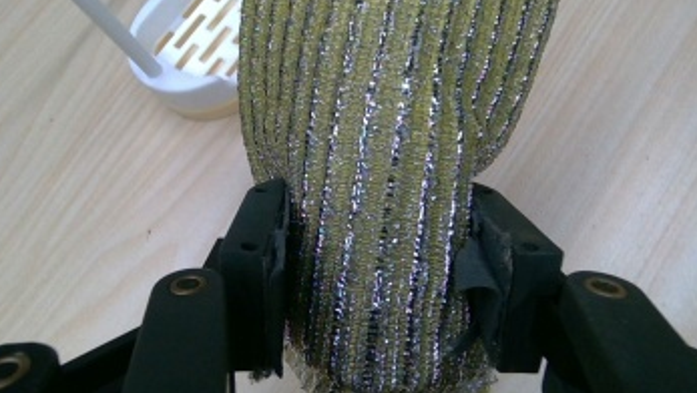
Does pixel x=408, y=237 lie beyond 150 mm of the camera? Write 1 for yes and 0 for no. 0
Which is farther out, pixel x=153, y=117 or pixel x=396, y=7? pixel x=153, y=117
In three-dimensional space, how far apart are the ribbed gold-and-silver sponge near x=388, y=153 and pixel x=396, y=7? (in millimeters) 26
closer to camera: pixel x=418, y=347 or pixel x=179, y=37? pixel x=418, y=347
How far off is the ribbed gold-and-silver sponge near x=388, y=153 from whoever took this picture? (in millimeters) 79
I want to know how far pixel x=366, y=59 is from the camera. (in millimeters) 79
